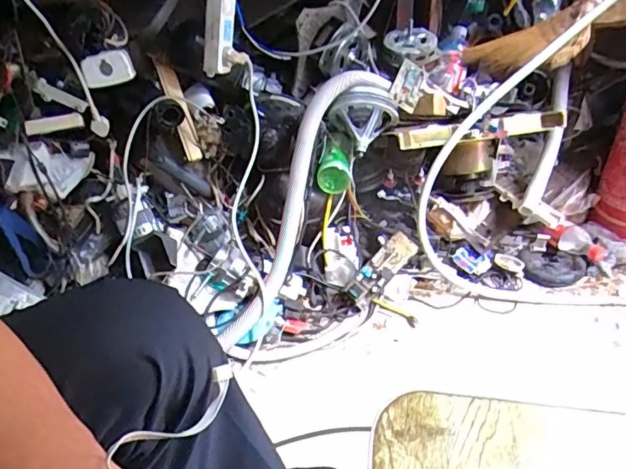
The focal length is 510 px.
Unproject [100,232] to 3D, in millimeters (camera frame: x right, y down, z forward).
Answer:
(-441, -5, 1053)

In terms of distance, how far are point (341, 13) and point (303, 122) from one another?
25.1cm

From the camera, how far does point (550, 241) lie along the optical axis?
112.5cm

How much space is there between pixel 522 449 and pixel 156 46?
3.484 feet

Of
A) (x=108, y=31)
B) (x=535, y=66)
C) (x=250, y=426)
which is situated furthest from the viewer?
(x=535, y=66)

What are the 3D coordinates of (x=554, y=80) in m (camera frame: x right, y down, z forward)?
(0.543, -0.347, 1.140)

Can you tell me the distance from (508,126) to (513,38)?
0.192 meters

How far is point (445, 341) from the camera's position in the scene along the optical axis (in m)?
0.991

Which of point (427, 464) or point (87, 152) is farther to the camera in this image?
point (87, 152)

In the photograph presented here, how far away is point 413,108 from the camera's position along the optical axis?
1053mm

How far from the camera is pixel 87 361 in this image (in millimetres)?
335

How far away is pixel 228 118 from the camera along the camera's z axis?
1.055m

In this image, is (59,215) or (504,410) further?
(59,215)

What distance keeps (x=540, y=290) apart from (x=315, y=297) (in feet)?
1.591

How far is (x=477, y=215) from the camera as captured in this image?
1135 millimetres

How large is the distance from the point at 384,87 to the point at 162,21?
507 mm

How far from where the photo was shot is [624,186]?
1.087 metres

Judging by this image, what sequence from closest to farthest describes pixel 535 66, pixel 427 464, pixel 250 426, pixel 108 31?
pixel 427 464
pixel 250 426
pixel 108 31
pixel 535 66

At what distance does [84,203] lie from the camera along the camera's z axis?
103.3 centimetres

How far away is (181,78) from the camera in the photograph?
3.674 feet

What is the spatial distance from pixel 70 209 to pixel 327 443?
2.136 ft

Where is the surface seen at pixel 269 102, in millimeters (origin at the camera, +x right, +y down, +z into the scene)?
(-90, -276, 1065)

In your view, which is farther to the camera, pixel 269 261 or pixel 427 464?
pixel 269 261
